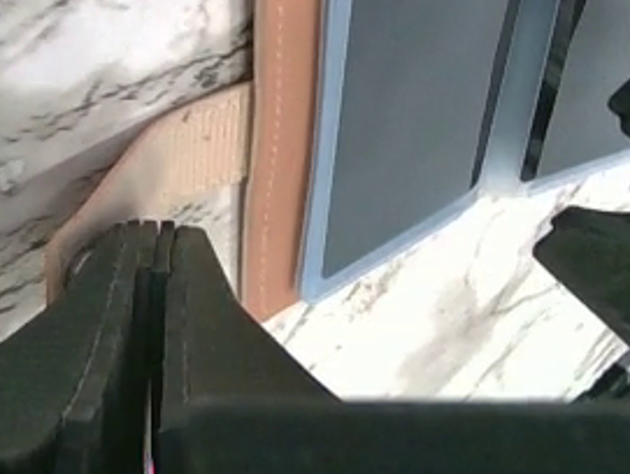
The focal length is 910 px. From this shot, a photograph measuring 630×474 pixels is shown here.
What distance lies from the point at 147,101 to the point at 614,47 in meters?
0.119

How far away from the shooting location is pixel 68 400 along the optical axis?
7.7cm

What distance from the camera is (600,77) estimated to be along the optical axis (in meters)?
0.221

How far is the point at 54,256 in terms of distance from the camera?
15.2 centimetres

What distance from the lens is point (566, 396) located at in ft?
1.343

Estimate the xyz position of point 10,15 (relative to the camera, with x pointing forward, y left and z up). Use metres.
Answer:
(0.124, 0.044, 0.032)

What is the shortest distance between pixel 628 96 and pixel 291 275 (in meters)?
0.078

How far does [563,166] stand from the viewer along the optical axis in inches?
9.31

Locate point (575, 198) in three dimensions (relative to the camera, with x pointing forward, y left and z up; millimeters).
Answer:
(303, -82, 13)

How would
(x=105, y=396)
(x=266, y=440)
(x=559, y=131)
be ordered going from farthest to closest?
1. (x=559, y=131)
2. (x=105, y=396)
3. (x=266, y=440)

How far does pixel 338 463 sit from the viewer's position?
33mm

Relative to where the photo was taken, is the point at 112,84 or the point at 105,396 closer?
the point at 105,396

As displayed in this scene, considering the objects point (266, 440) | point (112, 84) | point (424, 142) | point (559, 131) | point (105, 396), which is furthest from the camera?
point (559, 131)

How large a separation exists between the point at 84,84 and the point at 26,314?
0.148 ft

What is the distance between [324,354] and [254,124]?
92 millimetres

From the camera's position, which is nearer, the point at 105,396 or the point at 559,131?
the point at 105,396

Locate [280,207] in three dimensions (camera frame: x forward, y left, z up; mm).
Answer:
(183, 7, 6)

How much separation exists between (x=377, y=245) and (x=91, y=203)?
78 mm

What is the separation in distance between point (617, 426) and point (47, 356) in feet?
0.211

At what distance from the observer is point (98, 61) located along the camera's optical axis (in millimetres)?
140

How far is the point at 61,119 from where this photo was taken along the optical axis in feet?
0.464

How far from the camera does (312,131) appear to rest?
0.175 m
